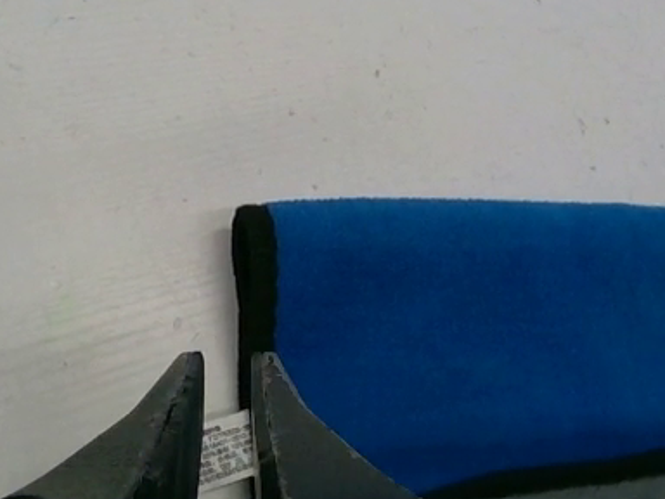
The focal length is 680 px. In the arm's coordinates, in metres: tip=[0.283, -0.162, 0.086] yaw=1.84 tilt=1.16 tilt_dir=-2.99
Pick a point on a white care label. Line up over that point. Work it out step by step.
White care label: pixel (227, 437)
Going straight down, the gripper lands at: (178, 396)
Gap right in the picture ≈ 0.016 m
Gap up in the picture ≈ -0.013 m
Picture right, in the arm's axes = (cos(yaw), sin(yaw)) = (cos(1.84), sin(1.84)) = (-0.266, 0.964)
Picture up, in the arm's axes = (-sin(yaw), cos(yaw)) = (-0.964, -0.266)
Move = gap right × picture right + gap up × picture up = 0.016 × (-0.266, 0.964) + (-0.013) × (-0.964, -0.266) = (0.008, 0.019) m
Target = tip + move = (0.283, -0.162) + (0.008, 0.019) = (0.291, -0.143) m
Length of the move = √(0.008² + 0.019²) = 0.021 m
Lined up before moving (within 0.02 m)? 0.021 ≥ 0.02, so no
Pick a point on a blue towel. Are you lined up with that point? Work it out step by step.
Blue towel: pixel (492, 347)
Going straight down, the gripper lands at: (178, 396)
Gap right in the picture ≈ 0.115 m
Gap up in the picture ≈ 0.020 m
Picture right, in the arm's axes = (cos(yaw), sin(yaw)) = (cos(1.84), sin(1.84)) = (-0.266, 0.964)
Picture up, in the arm's axes = (-sin(yaw), cos(yaw)) = (-0.964, -0.266)
Move = gap right × picture right + gap up × picture up = 0.115 × (-0.266, 0.964) + 0.020 × (-0.964, -0.266) = (-0.050, 0.106) m
Target = tip + move = (0.283, -0.162) + (-0.050, 0.106) = (0.233, -0.056) m
Length of the move = √((-0.050)² + 0.106²) = 0.117 m
Lined up (within 0.02 m)? 0.117 ≥ 0.02, so no
